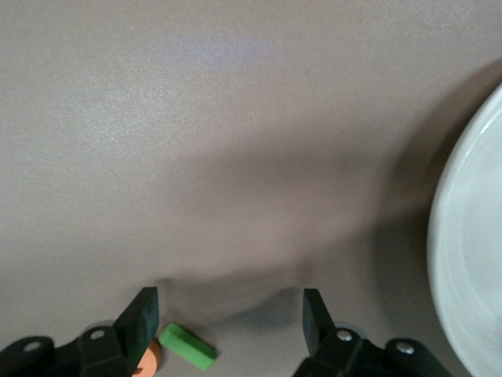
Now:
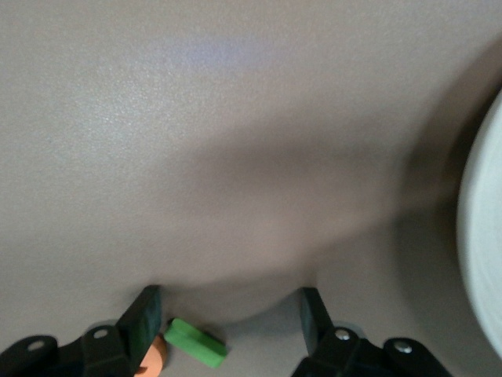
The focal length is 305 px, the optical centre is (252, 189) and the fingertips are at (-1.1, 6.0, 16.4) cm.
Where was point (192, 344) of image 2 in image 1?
[184, 347]
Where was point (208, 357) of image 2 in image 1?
[199, 360]
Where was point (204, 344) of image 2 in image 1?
[196, 347]
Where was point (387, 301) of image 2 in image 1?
[364, 302]
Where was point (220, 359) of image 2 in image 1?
[210, 362]
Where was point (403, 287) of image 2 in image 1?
[379, 289]
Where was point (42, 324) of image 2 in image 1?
[40, 325]
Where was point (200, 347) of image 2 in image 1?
[192, 350]
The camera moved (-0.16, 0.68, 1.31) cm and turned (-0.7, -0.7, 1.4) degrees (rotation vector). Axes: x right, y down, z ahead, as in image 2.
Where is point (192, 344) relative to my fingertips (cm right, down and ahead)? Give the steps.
Same point in image 1: (184, 347)
Lens distortion: small
With the camera's turn undone = (184, 347) rotated by (0.7, 0.7, -1.4) degrees = (192, 343)
Parallax in y = 343 − 344 = -1 px, too small to triangulate
Estimated depth ≈ 14.7 cm
Right of the camera = (x − centre x) × depth / focal length = (192 − 252) × 14.7 / 305 = -2.9 cm
Down from the camera = (y − centre y) × depth / focal length = (344 − 189) × 14.7 / 305 = 7.5 cm
Offset = (right, down, depth) − fingertips = (-2.9, 7.5, 14.7) − (-1.1, 6.0, 16.4) = (-1.8, 1.5, -1.7) cm
Between the fingers? maybe
